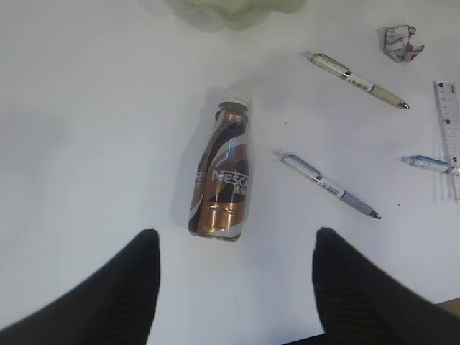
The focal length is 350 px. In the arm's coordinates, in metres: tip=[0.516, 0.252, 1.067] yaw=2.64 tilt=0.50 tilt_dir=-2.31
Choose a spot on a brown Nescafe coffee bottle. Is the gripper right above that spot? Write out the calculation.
Brown Nescafe coffee bottle: pixel (218, 211)
Spot straight below the gripper: (203, 219)
Gap right in the picture ≈ 0.015 m
Gap up in the picture ≈ 0.008 m
Picture right, in the arm's axes = (cos(yaw), sin(yaw)) = (cos(2.64), sin(2.64)) = (-0.877, 0.481)
Picture up, in the arm's axes = (-sin(yaw), cos(yaw)) = (-0.481, -0.877)
Move = gap right × picture right + gap up × picture up = 0.015 × (-0.877, 0.481) + 0.008 × (-0.481, -0.877) = (-0.017, 0.000) m
New position = tip + move = (0.516, 0.252) + (-0.017, 0.000) = (0.499, 0.252) m
Distance to move = √((-0.017)² + 0.000²) = 0.017 m
Lined up (within 0.02 m)? 0.017 < 0.02, so yes
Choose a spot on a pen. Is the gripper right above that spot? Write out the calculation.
Pen: pixel (299, 165)
Spot straight below the gripper: (203, 219)
Gap right in the picture ≈ 0.115 m
Gap up in the picture ≈ 0.062 m
Picture right, in the arm's axes = (cos(yaw), sin(yaw)) = (cos(2.64), sin(2.64)) = (-0.877, 0.481)
Picture up, in the arm's axes = (-sin(yaw), cos(yaw)) = (-0.481, -0.877)
Move = gap right × picture right + gap up × picture up = 0.115 × (-0.877, 0.481) + 0.062 × (-0.481, -0.877) = (-0.131, 0.001) m
New position = tip + move = (0.516, 0.252) + (-0.131, 0.001) = (0.385, 0.253) m
Distance to move = √((-0.131)² + 0.001²) = 0.131 m
Lined up (within 0.02 m)? 0.131 ≥ 0.02, so no
